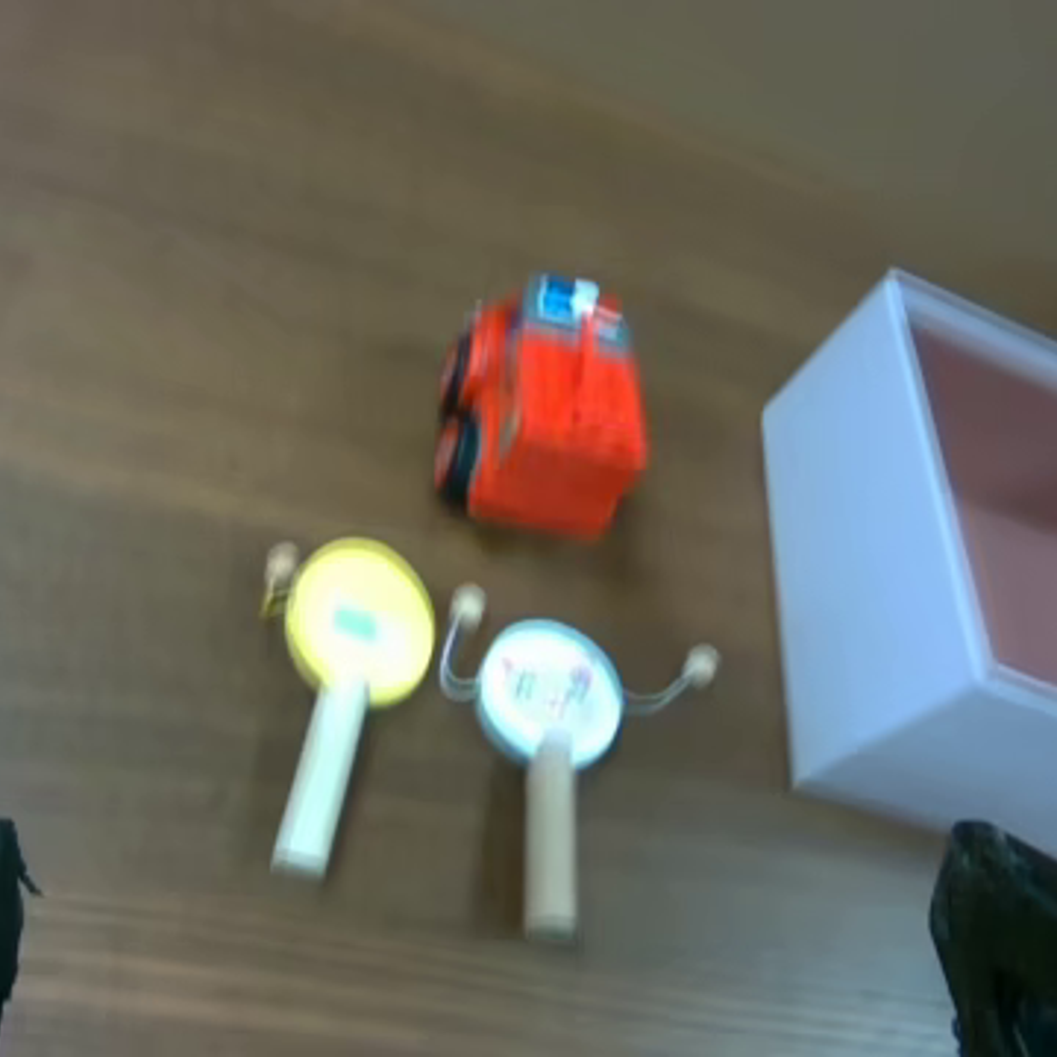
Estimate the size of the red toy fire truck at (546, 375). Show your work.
True size ≈ 8.8 cm
Endpoints: (534, 526), (555, 278)
Apparent size = √((555 − 534)² + (526 − 278)²) = 249 px
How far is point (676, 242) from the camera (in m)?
0.518
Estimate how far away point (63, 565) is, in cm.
29.0
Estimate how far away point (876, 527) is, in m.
0.349
